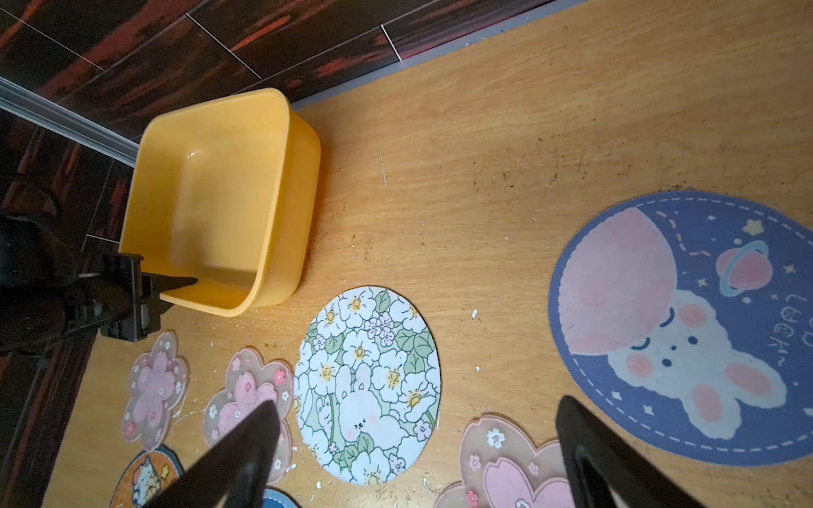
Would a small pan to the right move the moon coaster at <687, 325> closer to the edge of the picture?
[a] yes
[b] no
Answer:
b
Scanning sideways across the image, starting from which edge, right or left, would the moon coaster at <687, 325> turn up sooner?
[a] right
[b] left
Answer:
a
